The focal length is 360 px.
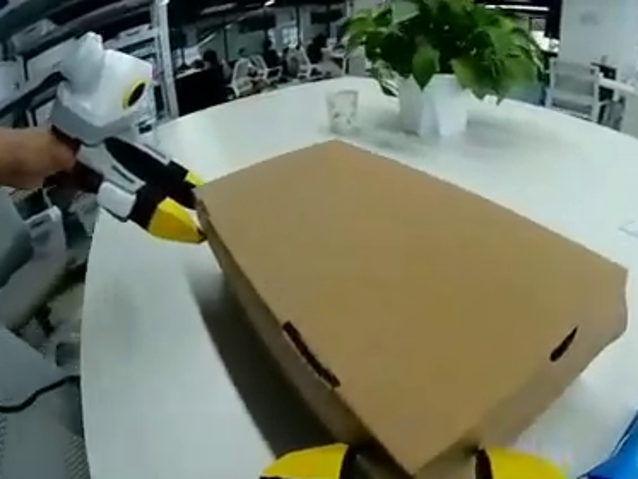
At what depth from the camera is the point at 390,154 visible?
58.7 centimetres

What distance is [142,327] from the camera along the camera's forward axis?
12.08 inches

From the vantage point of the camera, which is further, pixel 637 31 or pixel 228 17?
pixel 228 17

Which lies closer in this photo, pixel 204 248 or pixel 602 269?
pixel 602 269

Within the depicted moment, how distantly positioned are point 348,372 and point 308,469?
0.037 m

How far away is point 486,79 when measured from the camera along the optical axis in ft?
1.784

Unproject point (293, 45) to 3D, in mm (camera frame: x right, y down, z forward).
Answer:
(-640, -3387, 5727)

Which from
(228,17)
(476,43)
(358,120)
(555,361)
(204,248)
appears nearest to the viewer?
(555,361)

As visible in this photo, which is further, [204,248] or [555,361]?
[204,248]

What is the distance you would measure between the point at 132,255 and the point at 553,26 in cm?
616.8

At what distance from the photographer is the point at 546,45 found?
4.179 meters

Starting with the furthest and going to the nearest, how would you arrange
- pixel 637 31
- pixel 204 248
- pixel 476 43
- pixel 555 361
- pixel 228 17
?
pixel 228 17
pixel 637 31
pixel 476 43
pixel 204 248
pixel 555 361

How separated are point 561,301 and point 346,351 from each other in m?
0.088

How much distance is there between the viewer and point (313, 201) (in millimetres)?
230

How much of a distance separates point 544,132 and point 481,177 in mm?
371

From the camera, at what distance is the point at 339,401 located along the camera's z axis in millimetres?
109

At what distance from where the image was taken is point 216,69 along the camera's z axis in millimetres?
2530

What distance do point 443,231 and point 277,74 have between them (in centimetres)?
575.5

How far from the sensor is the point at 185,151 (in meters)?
0.847

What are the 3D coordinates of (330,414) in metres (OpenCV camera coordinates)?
(0.002, 0.063, 0.120)

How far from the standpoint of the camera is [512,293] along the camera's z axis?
0.128 m

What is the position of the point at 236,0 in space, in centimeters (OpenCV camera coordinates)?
(-172.4, -415.0, 527.5)

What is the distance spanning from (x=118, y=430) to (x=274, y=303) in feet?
0.604
